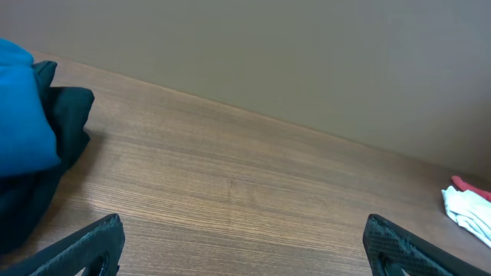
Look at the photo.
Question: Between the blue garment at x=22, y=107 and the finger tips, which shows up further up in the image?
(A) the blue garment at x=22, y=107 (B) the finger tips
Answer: (A) the blue garment at x=22, y=107

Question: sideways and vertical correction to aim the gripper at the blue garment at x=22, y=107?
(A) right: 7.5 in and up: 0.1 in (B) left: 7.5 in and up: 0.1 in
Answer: (B) left: 7.5 in and up: 0.1 in

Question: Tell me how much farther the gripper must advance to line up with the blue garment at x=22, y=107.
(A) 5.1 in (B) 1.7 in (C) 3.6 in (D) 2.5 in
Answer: (A) 5.1 in

